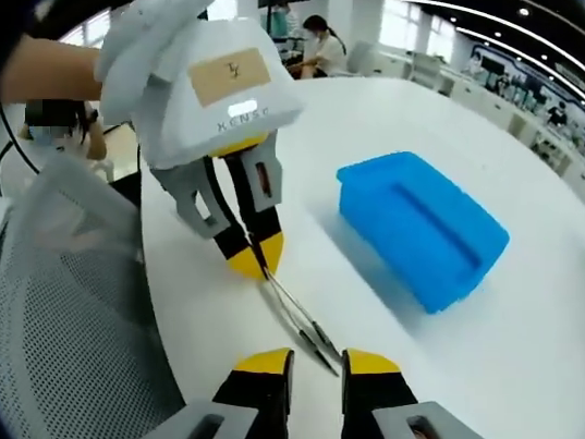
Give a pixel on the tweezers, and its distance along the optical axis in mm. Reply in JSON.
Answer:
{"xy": [296, 313], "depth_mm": 181}

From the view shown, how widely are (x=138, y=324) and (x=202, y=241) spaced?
0.374 feet

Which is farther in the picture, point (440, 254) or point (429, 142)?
point (429, 142)

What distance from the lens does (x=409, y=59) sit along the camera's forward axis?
2.31 metres

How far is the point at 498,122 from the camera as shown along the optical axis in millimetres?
1495

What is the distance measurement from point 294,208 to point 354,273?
0.340 feet

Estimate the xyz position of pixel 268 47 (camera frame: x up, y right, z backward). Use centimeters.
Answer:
(6.5, -1.1, -6.9)

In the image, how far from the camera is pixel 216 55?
59 mm

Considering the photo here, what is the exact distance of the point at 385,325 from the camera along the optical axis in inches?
6.59

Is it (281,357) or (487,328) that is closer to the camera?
(281,357)

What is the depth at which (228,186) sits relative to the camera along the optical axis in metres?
0.30

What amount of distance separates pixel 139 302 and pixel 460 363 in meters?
0.32

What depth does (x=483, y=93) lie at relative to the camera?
59.81 inches

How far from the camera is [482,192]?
0.29 meters

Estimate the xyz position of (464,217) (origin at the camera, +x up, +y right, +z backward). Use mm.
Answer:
(6, 192, -207)

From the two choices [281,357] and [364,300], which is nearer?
[281,357]

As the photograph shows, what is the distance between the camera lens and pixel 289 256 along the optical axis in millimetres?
221

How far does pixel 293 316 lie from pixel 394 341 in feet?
0.29
